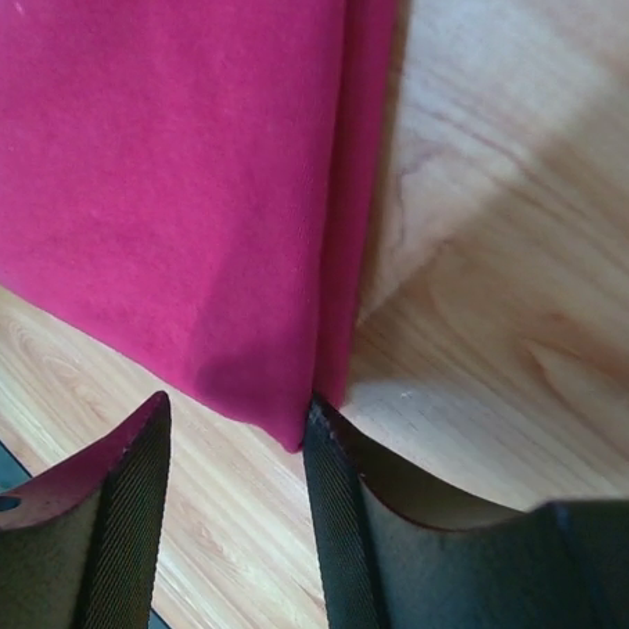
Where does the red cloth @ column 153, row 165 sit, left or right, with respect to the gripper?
left

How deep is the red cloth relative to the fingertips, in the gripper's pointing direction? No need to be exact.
4cm

